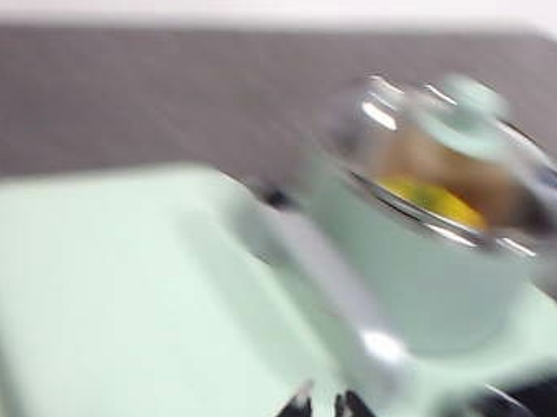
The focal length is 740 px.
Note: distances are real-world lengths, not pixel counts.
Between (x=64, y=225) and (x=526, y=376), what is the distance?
27.3cm

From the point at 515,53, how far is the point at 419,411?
0.78 meters

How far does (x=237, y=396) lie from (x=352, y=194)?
0.409ft

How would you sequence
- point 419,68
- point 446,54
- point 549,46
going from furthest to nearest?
1. point 549,46
2. point 446,54
3. point 419,68

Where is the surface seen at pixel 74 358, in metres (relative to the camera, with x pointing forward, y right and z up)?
(0.328, -0.088, -0.065)

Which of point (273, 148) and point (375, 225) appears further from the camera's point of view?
point (273, 148)

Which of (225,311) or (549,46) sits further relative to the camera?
(549,46)

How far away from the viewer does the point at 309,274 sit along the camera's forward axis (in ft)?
1.16

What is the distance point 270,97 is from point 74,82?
188mm

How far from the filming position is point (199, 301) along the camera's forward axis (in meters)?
0.37

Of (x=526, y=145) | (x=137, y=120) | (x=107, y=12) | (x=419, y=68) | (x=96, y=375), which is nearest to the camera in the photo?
(x=96, y=375)

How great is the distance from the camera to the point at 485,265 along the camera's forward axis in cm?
37.9

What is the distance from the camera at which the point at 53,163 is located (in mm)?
589

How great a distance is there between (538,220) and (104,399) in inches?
10.58

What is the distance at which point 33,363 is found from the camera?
32.2 centimetres

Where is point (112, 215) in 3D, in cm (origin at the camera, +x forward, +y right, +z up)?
(41.3, -9.0, -0.4)

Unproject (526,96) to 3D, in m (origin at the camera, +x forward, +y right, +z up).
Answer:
(0.928, 0.312, 0.142)

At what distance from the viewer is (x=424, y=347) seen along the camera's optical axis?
414 mm

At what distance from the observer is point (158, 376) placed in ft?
1.08

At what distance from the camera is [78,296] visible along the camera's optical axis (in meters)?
0.36

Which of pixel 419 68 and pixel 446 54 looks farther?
pixel 446 54

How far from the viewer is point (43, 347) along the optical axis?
0.33 m

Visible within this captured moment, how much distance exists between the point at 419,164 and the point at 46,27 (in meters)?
0.46
